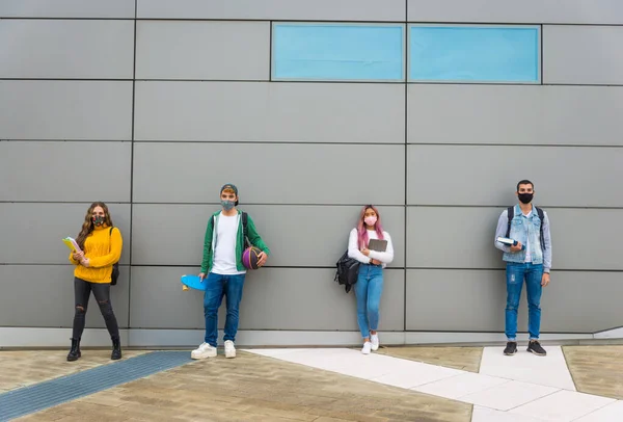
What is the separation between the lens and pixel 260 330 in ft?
27.7

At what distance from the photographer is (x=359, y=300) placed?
818 centimetres

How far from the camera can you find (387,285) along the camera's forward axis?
27.8ft

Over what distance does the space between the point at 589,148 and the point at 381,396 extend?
470 centimetres

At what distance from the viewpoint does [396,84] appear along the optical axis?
8516 millimetres

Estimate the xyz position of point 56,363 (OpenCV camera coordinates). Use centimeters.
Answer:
(-310, 185, 761)

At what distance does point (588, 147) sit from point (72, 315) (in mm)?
7328

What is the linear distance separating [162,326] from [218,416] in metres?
3.31

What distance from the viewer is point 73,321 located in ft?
26.7

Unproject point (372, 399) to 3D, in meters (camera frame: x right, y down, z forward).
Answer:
(0.58, 1.79, 5.96)

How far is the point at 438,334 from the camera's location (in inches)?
333

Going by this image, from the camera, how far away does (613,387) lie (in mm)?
6410

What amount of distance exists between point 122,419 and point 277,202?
12.7ft

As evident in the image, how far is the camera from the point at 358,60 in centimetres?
856

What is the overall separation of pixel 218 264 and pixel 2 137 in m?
3.50

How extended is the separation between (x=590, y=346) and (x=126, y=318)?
6.24m

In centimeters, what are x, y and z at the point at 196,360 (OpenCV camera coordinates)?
(-140, 182, 766)

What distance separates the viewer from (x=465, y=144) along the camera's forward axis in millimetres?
8516
